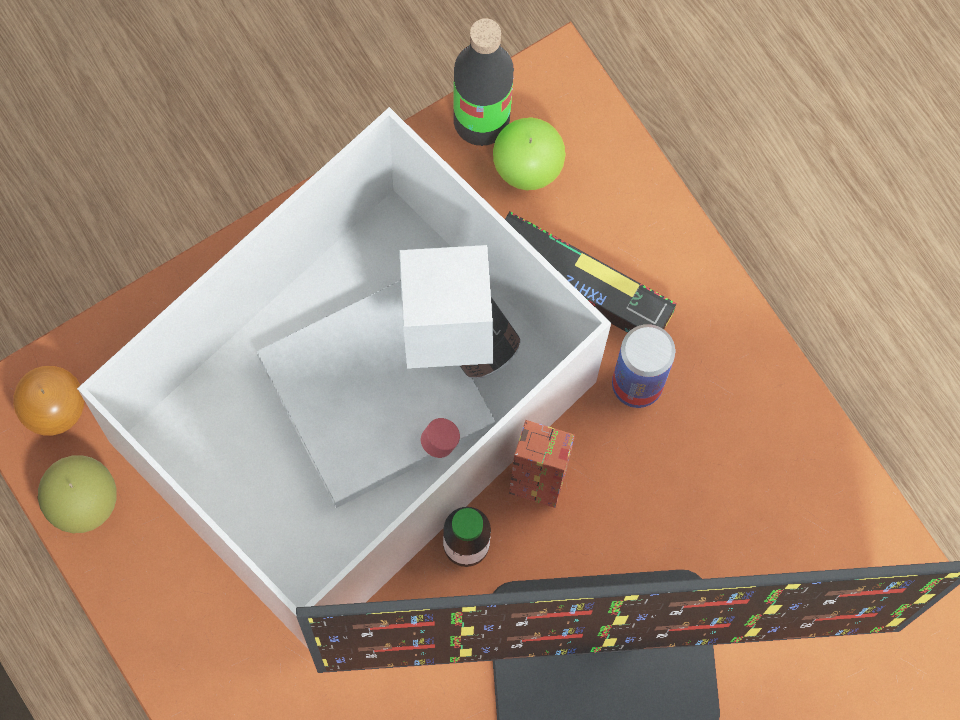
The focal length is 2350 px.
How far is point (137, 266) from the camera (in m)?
3.10
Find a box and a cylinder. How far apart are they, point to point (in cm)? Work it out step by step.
Box: at (540, 463), depth ~ 220.8 cm
Cylinder: at (440, 437), depth ~ 233.4 cm
Offset across the image ~ 9.8 cm
Depth offset = 233.4 - 220.8 = 12.6 cm
Distance = sqrt(offset across the image**2 + depth offset**2) = sqrt(9.8**2 + 12.6**2) = 16.0 cm
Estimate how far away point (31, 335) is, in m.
3.07
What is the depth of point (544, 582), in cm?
234.6
